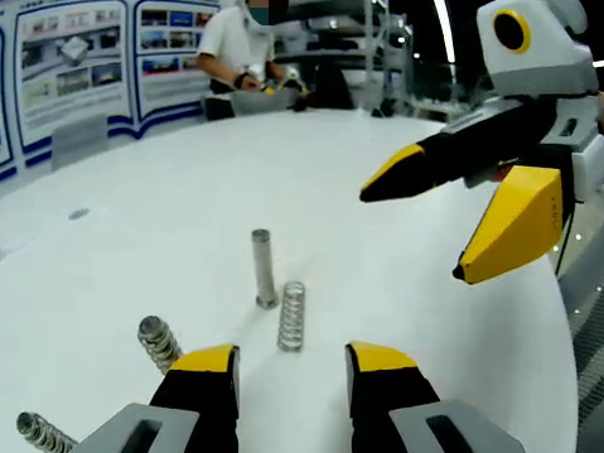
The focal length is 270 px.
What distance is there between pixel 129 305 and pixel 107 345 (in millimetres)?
41

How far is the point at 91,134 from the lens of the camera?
114.4 centimetres

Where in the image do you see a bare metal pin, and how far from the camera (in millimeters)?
(261, 268), 167 millimeters

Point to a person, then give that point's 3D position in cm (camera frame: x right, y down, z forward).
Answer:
[237,44], at (-33.4, -97.7, 116.9)

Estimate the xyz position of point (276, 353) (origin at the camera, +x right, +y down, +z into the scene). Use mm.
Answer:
(-14, 77, 149)

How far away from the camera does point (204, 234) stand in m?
0.270

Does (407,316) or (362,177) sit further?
(362,177)

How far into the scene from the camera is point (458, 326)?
159mm

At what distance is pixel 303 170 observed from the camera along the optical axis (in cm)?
45.1

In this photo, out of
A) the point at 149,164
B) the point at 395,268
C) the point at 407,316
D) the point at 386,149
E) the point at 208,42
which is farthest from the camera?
the point at 208,42

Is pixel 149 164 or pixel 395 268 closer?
pixel 395 268

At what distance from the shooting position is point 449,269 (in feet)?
0.708

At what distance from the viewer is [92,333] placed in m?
0.141

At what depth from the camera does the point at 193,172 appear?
1.506 ft

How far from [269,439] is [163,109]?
97.27 inches

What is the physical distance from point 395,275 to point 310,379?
11.6 cm

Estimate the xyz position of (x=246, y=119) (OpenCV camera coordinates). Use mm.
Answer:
(-255, -500, 1158)

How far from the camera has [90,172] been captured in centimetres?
52.6

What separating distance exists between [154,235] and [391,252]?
0.817ft

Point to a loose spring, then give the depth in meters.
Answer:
(293,314), 0.169 meters
